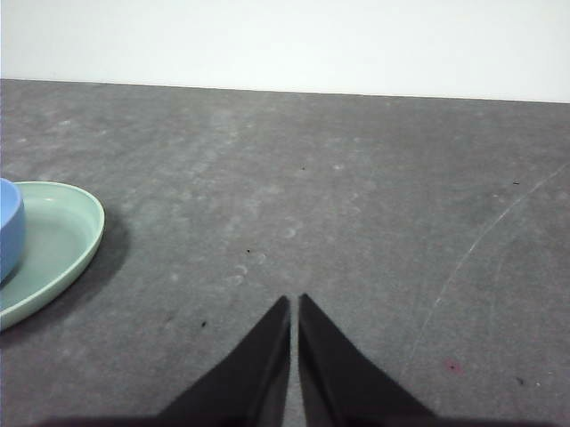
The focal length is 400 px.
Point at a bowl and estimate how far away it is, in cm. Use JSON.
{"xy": [10, 228], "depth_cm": 26.7}
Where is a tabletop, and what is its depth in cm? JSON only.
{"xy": [355, 195], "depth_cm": 40.9}
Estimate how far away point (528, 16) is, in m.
0.581
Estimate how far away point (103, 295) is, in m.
0.291
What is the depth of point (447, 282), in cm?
30.2
